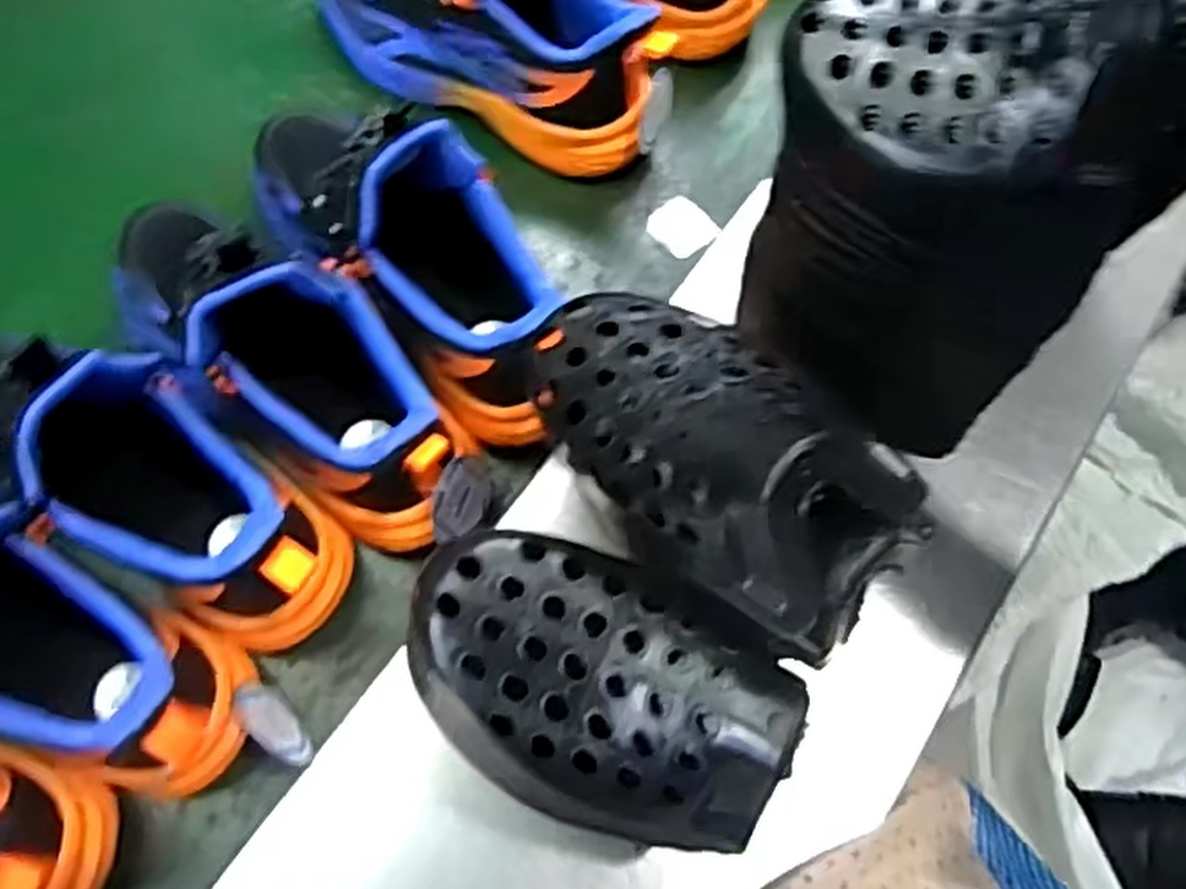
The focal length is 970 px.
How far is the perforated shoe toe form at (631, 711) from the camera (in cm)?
34.6
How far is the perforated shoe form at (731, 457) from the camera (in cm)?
32.2
